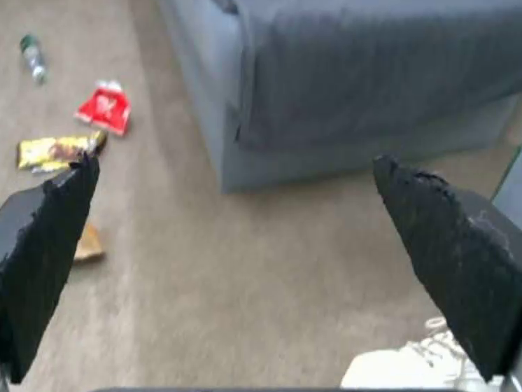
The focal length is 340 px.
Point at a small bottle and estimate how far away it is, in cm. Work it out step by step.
Pixel: (29, 45)
Edges: (26, 35), (41, 82)
Apparent span = √((41 - 26)² + (82 - 35)²) = 49 px
True span ≈ 14.4 cm
Depth = focal length × true span / apparent span = 340 × 14.4 / 49 = 99.9 cm
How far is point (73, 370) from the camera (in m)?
0.512
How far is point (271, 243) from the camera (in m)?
0.688
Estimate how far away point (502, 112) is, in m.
0.853
